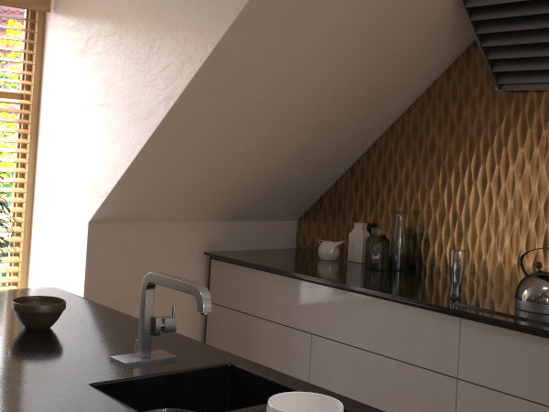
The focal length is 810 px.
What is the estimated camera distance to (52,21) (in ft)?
13.1

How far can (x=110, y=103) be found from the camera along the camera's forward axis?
3528 mm

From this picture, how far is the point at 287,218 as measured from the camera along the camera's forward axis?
4.40m

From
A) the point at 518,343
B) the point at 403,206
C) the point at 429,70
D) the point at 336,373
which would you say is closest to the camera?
the point at 518,343

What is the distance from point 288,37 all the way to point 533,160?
1.15 metres

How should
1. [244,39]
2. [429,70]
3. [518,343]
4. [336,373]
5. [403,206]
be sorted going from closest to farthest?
[518,343] < [244,39] < [336,373] < [429,70] < [403,206]

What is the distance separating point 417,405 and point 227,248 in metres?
1.45

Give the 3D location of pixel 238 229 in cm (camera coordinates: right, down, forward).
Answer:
(-19, 12, 421)

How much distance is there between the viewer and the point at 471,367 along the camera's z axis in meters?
2.88

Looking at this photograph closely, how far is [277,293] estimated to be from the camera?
3673 millimetres

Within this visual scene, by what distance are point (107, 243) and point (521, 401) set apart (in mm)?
1923

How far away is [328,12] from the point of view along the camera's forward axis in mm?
3010

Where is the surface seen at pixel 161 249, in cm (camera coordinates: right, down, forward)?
(-54, 21, 392)

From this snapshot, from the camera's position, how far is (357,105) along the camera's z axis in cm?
367

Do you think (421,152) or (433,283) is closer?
(433,283)

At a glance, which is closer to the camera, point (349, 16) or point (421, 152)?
point (349, 16)

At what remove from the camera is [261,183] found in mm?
3959

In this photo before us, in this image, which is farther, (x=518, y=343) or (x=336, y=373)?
(x=336, y=373)

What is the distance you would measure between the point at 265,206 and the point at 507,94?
1.37 meters

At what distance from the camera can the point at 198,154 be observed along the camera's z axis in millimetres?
3516

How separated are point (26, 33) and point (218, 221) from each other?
1.37 m

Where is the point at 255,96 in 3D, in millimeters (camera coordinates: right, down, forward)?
(-77, -449, 3307)

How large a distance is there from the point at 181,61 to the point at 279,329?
129 cm
